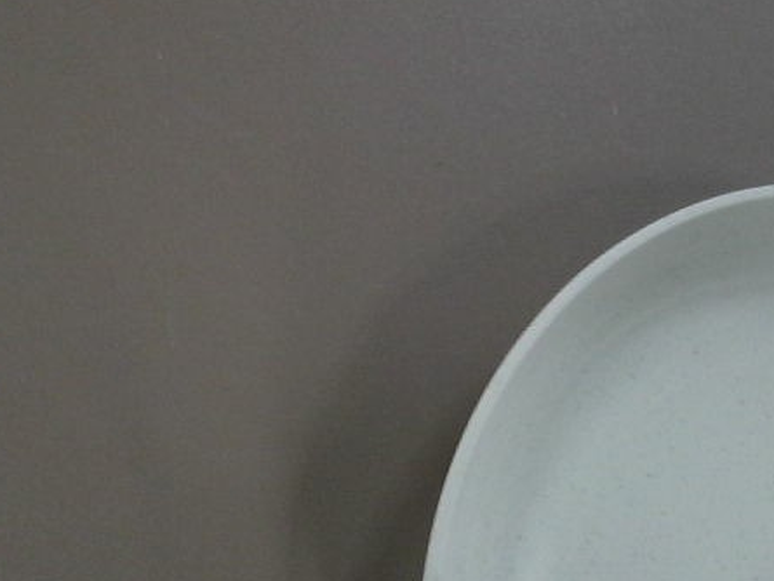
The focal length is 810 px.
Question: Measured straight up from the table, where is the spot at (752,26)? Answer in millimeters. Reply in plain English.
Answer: Its height is 0 mm.

